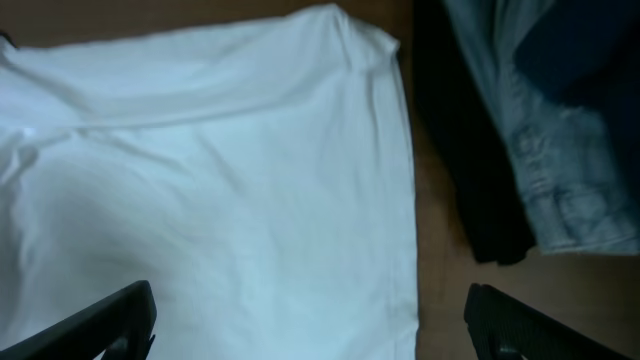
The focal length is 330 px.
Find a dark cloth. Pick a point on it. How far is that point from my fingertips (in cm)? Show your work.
Where the fingertips would meet: pixel (316, 298), depth ≈ 9.5 cm
Dark cloth: pixel (450, 105), depth ≈ 28.5 cm
Ahead = object depth - fingertip depth = 28.5 - 9.5 = 19.0 cm
Right of the fingertips ≈ 11.8 cm
Down from the fingertips ≈ -10.0 cm
Distance = √(ahead² + right² + down²) = √(19.0² + 11.8² + (-10.0)²) = 24.5 cm
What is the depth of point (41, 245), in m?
0.364
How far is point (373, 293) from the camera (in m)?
0.320
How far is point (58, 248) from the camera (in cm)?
36.1
